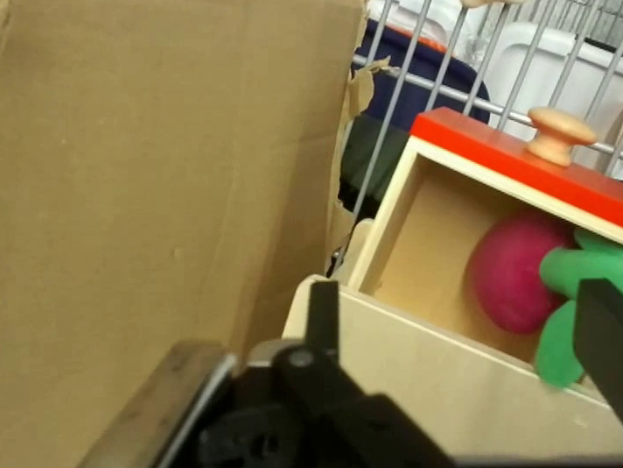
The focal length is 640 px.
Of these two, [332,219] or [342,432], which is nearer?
[342,432]

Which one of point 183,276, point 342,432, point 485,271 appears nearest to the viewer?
point 342,432

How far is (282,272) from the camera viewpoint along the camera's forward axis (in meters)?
0.359

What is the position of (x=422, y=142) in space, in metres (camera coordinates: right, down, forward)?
(0.046, -0.038, 0.262)

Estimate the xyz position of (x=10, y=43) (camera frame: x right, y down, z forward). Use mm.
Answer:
(-82, -52, 183)

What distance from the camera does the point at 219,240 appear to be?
0.960ft

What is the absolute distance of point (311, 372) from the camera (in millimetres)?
115

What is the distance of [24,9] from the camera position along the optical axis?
7.17 inches

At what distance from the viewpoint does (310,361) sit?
120 mm

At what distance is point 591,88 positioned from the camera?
0.680 metres

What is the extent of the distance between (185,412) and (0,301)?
0.132 meters

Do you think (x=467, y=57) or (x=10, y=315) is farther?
(x=467, y=57)

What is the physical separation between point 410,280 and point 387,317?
105 mm

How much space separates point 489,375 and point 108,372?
15.6cm

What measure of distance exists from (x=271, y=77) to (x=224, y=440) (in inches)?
8.07

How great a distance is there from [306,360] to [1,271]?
0.132m

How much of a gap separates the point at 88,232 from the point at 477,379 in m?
0.162

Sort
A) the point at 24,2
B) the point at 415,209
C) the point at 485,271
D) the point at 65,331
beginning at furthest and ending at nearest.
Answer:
the point at 415,209 > the point at 485,271 > the point at 65,331 > the point at 24,2

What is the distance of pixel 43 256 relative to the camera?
219 millimetres

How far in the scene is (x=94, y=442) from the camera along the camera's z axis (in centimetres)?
10.1

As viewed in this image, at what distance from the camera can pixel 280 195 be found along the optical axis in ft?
1.075

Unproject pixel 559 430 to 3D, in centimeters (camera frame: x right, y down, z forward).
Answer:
(10.2, 8.1, 25.6)

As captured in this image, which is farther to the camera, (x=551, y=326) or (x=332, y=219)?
(x=332, y=219)
